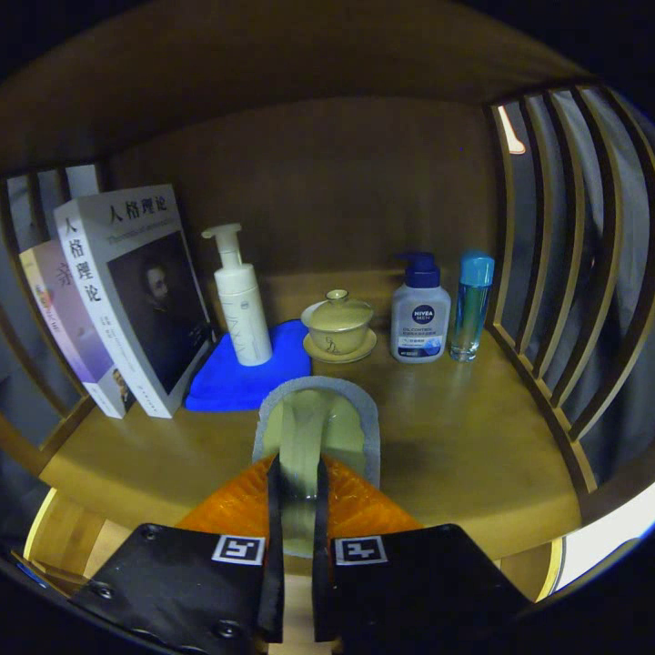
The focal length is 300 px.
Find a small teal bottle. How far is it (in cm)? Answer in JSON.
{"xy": [478, 265], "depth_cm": 24.8}
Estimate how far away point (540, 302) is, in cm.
23.9
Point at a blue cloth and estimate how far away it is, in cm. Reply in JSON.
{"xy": [231, 387], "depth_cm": 29.6}
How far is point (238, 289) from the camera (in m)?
0.291
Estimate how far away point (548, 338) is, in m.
0.222
